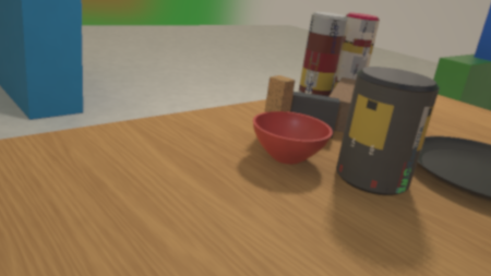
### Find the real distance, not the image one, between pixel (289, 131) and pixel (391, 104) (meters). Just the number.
0.137

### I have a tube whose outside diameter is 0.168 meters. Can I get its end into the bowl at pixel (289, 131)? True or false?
false

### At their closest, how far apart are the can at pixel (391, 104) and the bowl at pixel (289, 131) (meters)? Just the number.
0.011

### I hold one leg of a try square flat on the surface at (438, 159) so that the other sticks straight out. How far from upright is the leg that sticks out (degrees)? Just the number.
0

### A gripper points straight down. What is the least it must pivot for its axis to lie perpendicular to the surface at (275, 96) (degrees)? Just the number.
90

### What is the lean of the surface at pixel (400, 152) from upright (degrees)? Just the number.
0

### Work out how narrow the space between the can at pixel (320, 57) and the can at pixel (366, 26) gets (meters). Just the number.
0.029

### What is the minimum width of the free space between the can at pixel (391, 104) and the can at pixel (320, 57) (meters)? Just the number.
0.199

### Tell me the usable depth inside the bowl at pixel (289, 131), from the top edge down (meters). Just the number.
0.036

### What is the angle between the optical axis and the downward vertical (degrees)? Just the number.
68

